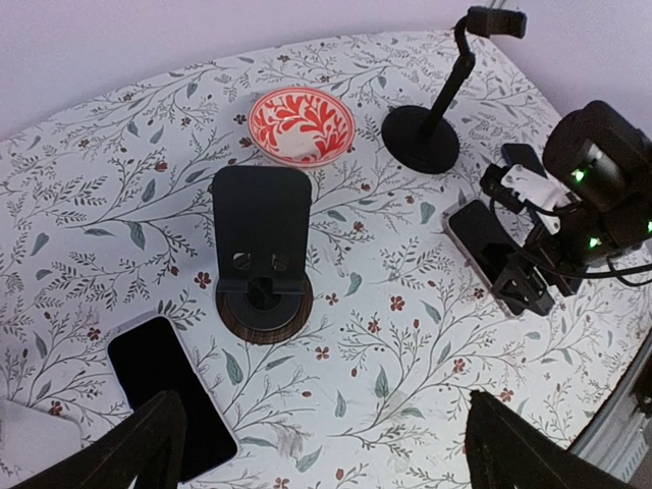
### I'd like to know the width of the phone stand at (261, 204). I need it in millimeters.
~66 millimeters.

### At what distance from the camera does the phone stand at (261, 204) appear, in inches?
~9.2 inches.

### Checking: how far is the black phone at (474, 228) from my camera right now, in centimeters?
~39.2 centimeters.

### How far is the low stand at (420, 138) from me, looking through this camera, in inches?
~17.1 inches.

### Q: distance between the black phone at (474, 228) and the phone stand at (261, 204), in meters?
~0.275 meters.

